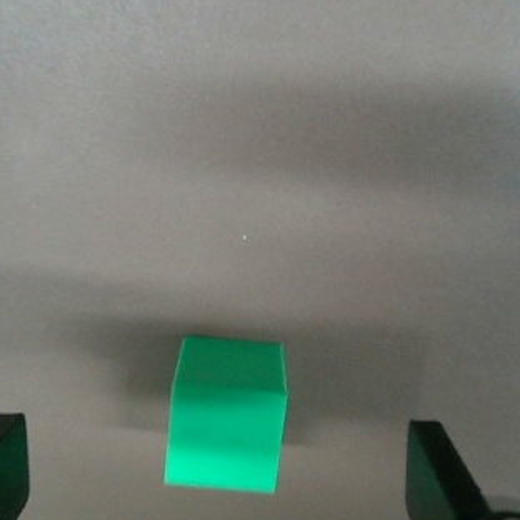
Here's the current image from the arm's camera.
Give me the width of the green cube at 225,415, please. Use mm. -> roughly 32 mm
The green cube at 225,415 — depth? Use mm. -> 177 mm or so.
